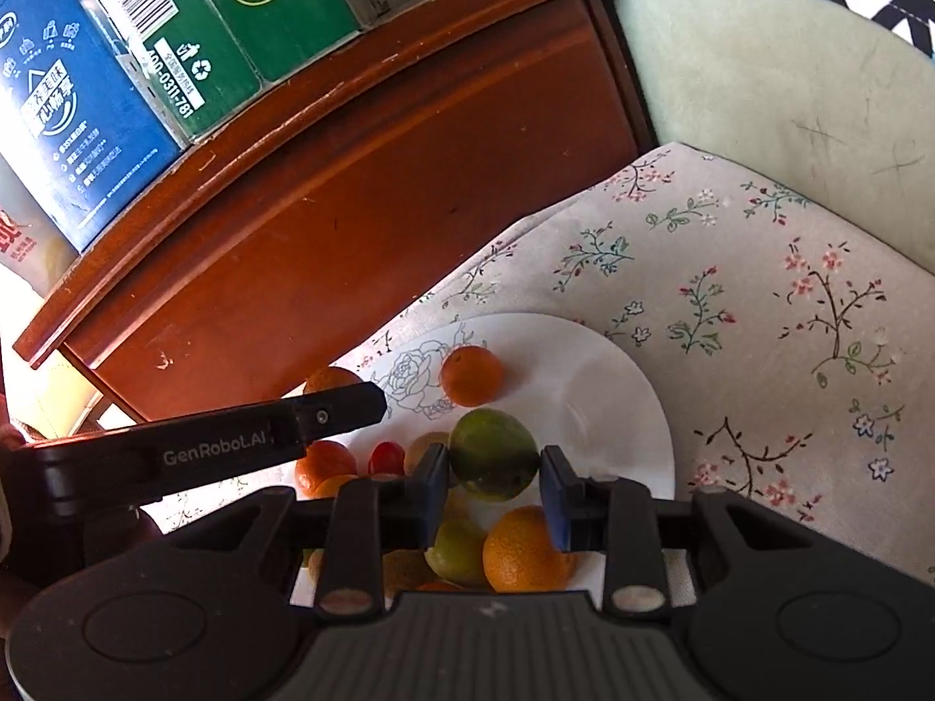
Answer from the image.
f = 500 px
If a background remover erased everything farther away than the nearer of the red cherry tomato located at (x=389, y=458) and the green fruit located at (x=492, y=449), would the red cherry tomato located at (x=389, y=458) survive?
no
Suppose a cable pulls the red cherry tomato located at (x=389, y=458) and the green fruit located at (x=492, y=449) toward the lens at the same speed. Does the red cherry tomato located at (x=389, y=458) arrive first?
no
